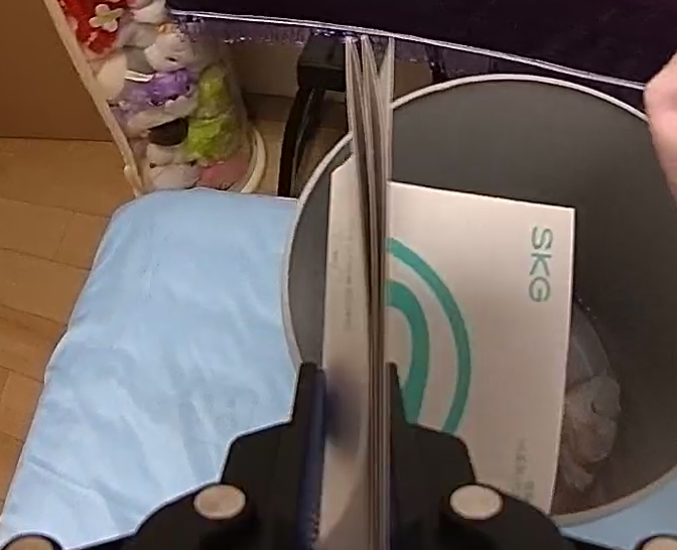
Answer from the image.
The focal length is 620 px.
Compute the depth of the spot at [434, 161] in camera coordinates. Answer: Roughly 32.2 centimetres
Find the distance between the spot at [292, 29] and the camera. Answer: Roughly 64.8 centimetres
Let me know the depth of the spot at [657, 185]. Answer: Roughly 27.1 centimetres
Find the real distance, not the image one, between the spot at [94, 377] and the spot at [350, 32]. Answer: Roughly 44.1 centimetres
Does the spot at [468, 108] sit beyond the 55 centimetres mark from the camera? True or false? Answer: False
Say the depth of the spot at [94, 377]. Answer: Roughly 52.7 centimetres
